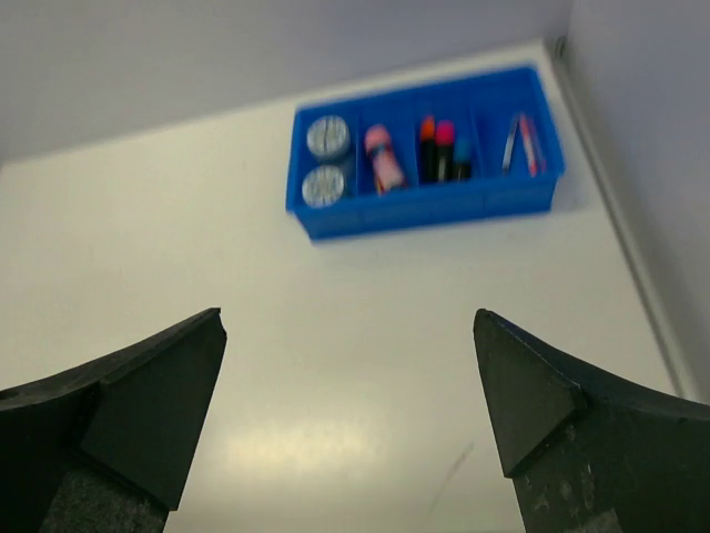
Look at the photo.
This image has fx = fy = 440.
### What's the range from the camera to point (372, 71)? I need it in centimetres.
about 76.7 centimetres

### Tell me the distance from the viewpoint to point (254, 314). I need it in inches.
about 23.8 inches

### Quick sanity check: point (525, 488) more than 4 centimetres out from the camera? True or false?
true

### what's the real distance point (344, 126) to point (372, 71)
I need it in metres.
about 0.205 metres

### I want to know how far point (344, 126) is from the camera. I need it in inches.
about 24.6 inches

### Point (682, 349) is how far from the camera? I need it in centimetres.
about 47.3 centimetres

